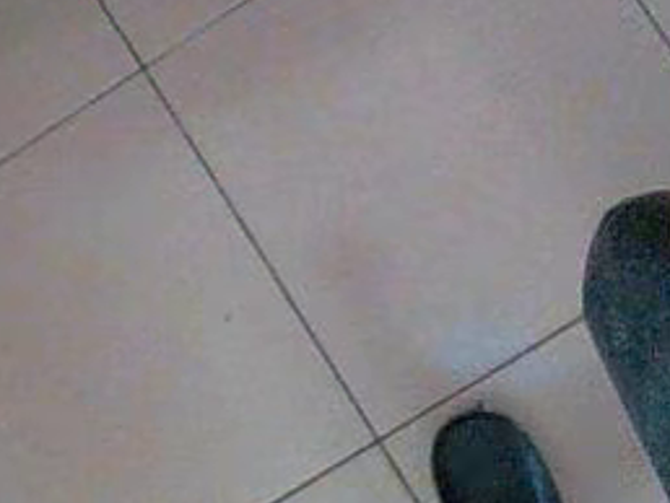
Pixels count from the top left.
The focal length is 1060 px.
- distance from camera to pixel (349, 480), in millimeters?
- About 706 millimeters.
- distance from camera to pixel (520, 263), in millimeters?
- About 695 millimeters.
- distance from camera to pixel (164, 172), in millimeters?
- About 706 millimeters.
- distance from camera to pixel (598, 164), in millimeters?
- About 689 millimeters.
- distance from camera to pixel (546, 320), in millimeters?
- About 696 millimeters.
